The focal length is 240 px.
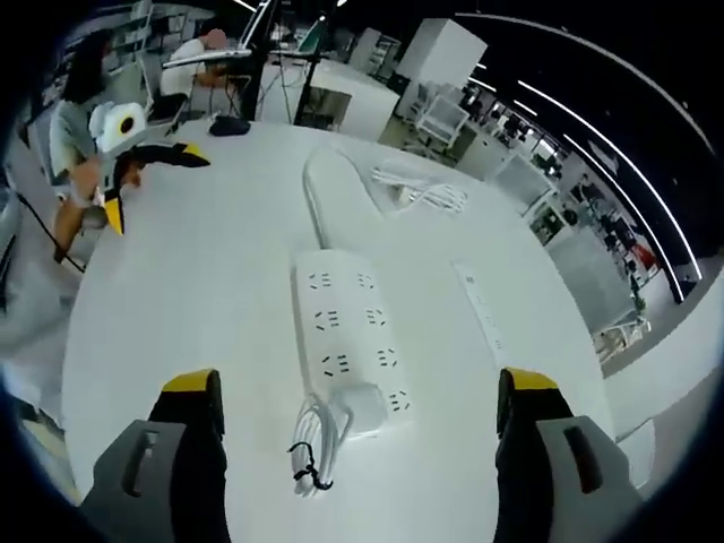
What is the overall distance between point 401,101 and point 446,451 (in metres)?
4.667

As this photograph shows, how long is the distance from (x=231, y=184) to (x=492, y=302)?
48.4 centimetres

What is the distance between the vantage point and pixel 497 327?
34.3cm

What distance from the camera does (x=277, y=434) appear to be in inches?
6.44

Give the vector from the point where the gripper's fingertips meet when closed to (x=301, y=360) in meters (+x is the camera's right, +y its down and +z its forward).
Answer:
(-0.070, 0.032, 0.088)

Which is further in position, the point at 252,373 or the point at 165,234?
the point at 165,234

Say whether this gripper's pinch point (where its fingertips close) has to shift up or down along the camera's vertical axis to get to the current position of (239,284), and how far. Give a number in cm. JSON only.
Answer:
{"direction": "up", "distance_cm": 4.0}

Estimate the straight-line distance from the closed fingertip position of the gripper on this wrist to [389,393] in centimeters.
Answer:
8.9

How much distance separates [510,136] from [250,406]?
16.140 ft

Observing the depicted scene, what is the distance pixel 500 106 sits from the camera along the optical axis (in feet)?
10.176

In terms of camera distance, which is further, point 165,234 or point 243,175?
point 243,175

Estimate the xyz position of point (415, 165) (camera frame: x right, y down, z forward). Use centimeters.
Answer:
(15.3, -29.7, 62.2)

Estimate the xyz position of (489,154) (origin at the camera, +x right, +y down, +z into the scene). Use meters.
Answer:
(1.416, -1.290, 2.159)

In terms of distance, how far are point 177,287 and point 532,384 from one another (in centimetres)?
30.6

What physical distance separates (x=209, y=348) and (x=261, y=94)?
79.50 inches

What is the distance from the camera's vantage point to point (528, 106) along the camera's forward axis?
282.9 cm

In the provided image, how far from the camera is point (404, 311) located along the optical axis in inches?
11.68

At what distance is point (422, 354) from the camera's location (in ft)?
0.876

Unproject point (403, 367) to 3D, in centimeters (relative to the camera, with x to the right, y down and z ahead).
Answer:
(4.2, 9.8, 22.5)

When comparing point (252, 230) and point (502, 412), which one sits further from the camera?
point (252, 230)

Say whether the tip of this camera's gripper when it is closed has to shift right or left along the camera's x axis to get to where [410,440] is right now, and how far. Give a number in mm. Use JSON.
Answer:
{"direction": "right", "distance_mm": 38}

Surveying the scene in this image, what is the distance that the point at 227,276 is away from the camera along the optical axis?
0.238m

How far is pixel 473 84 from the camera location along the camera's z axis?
3361mm

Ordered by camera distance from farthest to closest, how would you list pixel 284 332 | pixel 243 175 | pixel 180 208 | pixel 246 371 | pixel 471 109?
pixel 471 109
pixel 243 175
pixel 180 208
pixel 284 332
pixel 246 371

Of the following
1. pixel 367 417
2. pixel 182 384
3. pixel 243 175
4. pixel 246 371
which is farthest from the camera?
pixel 243 175

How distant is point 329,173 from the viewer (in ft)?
1.414

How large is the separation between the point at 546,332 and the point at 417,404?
387 millimetres
